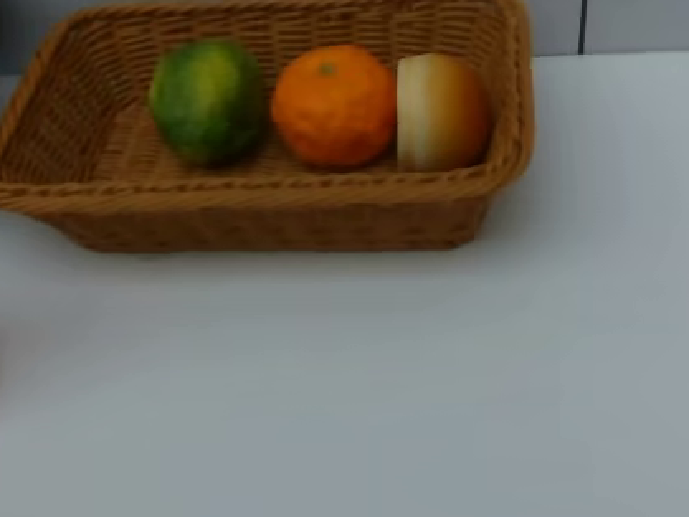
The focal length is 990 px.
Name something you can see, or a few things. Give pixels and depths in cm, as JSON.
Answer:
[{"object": "tan basket", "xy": [268, 215], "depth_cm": 47.1}]

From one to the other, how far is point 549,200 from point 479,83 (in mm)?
70

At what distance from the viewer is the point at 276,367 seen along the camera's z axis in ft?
1.48

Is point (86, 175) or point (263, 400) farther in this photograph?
point (86, 175)

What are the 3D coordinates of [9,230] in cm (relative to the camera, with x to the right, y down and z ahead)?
(-17.8, -1.4, 54.1)

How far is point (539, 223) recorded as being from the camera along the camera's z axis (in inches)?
19.80

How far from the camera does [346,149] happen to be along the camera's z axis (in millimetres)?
509

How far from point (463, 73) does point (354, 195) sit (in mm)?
95

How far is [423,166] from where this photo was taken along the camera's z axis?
0.49m

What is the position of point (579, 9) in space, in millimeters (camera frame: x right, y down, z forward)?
(136, -144, 585)

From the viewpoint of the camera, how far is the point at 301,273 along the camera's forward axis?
19.44 inches

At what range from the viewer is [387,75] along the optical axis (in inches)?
20.53

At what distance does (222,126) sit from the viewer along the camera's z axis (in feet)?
1.69

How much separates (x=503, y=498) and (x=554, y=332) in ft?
0.30

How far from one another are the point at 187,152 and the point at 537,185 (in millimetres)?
184

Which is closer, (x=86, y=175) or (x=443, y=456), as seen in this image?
(x=443, y=456)

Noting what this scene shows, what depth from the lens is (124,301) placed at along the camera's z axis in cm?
49.2
